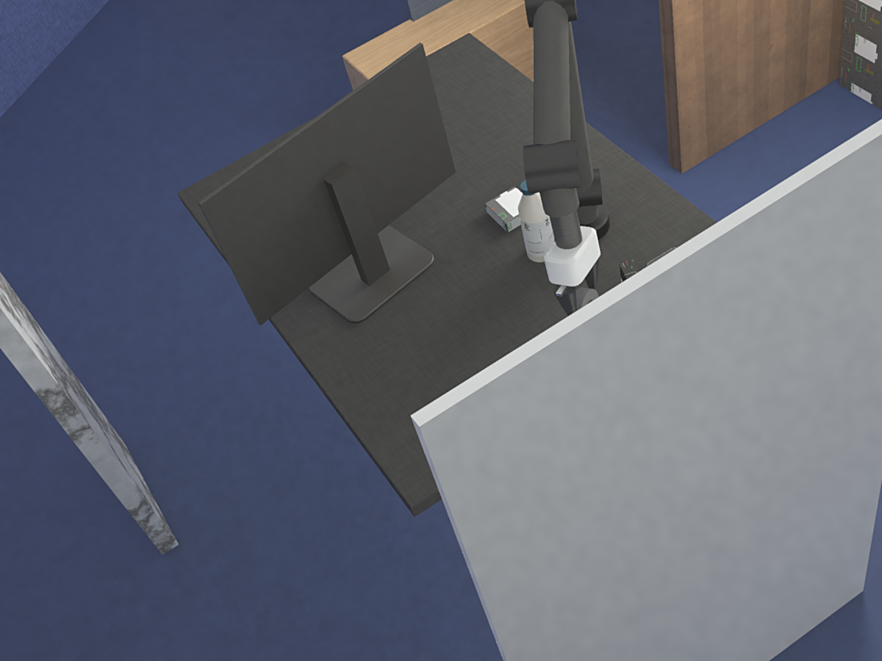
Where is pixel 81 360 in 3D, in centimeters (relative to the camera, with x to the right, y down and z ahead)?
(-109.7, 9.1, 343.7)

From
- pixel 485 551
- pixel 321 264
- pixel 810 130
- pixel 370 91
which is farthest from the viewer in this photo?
pixel 810 130

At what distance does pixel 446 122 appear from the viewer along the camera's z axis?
2.50 meters

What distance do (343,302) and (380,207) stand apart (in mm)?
199

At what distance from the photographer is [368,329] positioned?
2.14 m

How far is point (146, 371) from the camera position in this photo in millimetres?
3351

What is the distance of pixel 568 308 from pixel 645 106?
6.987 ft

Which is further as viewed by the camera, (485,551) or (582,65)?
(582,65)

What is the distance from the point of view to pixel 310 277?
2.12m

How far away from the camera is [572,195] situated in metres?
1.61

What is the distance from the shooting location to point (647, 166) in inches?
137.14

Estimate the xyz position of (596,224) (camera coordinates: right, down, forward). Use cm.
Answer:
(29.7, -20.3, 215.1)

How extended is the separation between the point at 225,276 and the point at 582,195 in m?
1.74

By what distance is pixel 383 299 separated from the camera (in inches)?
85.53

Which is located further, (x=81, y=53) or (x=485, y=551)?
(x=81, y=53)

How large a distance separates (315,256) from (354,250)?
0.261ft

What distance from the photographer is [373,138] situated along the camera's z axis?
2053 millimetres
